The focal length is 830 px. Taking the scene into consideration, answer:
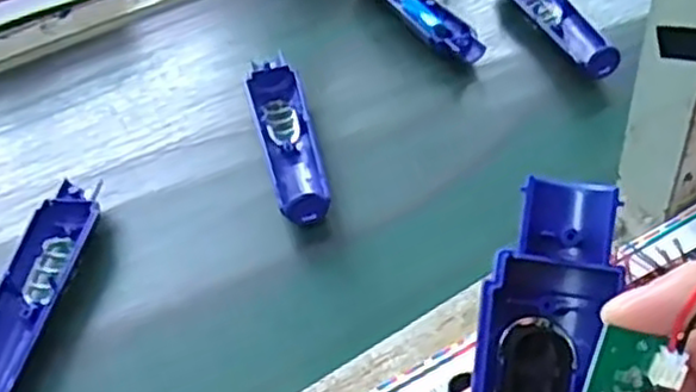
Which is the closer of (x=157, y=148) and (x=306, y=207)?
(x=306, y=207)

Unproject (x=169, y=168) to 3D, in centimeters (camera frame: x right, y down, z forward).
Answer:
(-12.0, -1.8, 57.0)

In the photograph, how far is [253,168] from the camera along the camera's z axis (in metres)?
0.556

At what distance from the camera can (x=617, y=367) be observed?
187 mm

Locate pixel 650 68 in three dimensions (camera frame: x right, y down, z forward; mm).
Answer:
(159, -67, 433)

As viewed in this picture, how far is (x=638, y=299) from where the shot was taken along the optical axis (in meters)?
0.181

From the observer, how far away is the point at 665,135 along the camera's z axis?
0.443 meters

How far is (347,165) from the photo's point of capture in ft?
1.803

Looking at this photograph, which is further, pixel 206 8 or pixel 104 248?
pixel 206 8

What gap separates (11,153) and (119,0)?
0.202m

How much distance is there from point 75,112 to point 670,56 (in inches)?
16.57

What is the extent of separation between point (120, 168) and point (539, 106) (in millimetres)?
295

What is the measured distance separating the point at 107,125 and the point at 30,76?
101 millimetres

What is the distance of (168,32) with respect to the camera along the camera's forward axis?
2.292 ft

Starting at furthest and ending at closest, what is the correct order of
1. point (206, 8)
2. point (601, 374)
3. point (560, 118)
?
1. point (206, 8)
2. point (560, 118)
3. point (601, 374)

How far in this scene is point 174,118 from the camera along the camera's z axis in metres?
0.612

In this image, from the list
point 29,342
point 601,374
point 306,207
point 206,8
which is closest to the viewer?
point 601,374

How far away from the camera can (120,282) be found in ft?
1.621

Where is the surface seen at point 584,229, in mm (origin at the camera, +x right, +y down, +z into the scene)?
(64, 9, 223)

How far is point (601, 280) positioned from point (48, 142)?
478 millimetres

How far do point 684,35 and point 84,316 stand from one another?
35.3cm

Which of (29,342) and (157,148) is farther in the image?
(157,148)

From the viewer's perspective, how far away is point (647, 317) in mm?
181
